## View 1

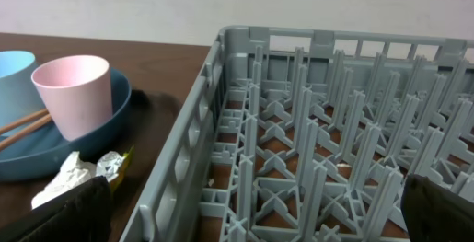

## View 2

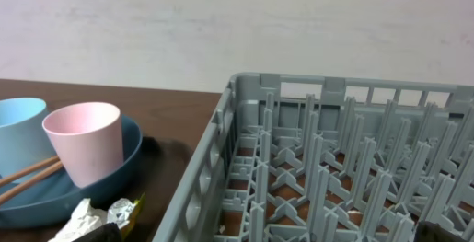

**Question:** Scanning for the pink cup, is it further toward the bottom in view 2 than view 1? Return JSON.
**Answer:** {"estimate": "yes"}

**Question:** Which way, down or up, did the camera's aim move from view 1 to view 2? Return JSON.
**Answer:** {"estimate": "up"}

